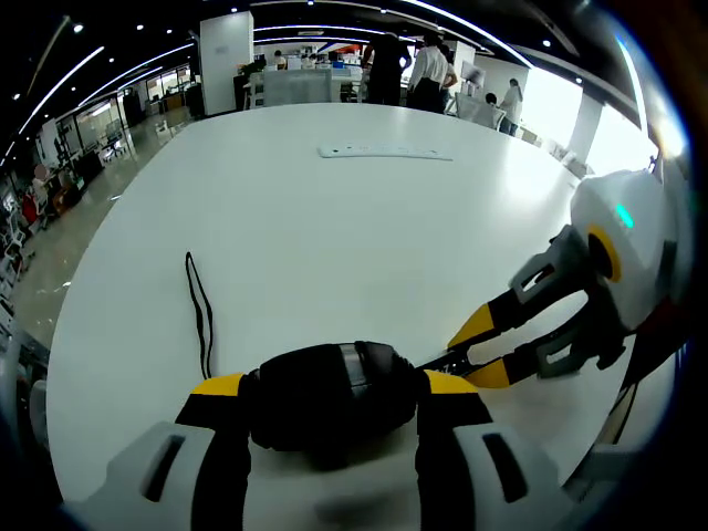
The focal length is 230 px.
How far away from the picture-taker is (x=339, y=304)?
0.198 m

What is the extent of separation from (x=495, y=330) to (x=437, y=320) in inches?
2.24

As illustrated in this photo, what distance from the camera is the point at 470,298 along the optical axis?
0.690 feet

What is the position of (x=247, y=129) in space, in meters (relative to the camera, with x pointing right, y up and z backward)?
(-0.274, 0.380, -0.518)

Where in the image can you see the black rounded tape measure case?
(333, 394)

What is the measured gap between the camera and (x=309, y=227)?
260 millimetres

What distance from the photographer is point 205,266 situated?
213mm

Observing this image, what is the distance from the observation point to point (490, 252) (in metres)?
0.258

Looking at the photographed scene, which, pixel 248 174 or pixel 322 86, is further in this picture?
pixel 322 86

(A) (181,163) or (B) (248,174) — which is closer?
(B) (248,174)

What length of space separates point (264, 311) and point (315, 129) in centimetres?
49.7

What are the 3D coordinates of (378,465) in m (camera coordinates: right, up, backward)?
(0.022, -0.136, -0.114)

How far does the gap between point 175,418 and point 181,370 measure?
44 millimetres

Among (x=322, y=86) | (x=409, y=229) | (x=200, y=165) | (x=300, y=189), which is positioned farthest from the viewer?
(x=322, y=86)

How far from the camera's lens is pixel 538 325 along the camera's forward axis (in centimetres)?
18.9

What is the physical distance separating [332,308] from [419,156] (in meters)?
0.400

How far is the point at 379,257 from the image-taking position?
0.237 metres

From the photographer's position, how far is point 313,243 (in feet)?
0.795
